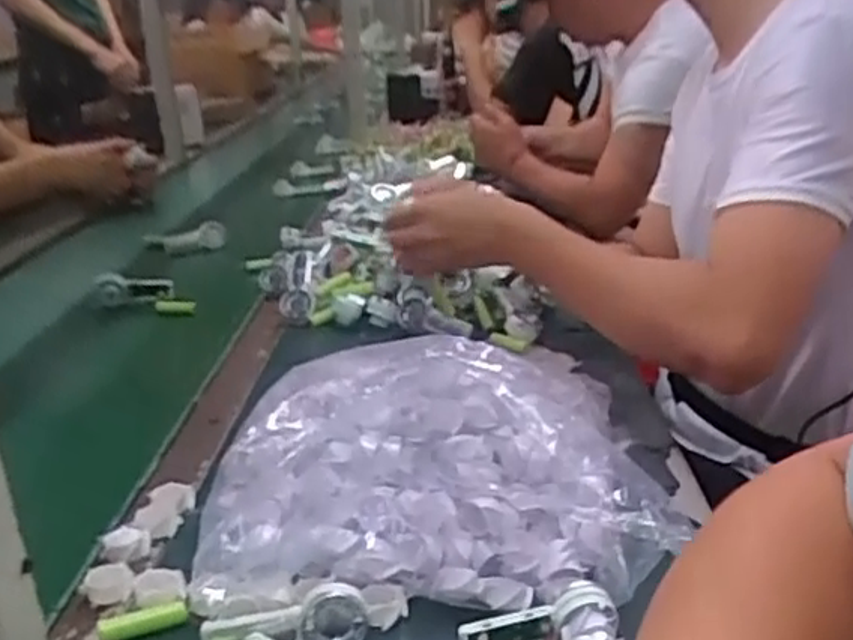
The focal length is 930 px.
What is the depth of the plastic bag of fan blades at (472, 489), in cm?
65.3
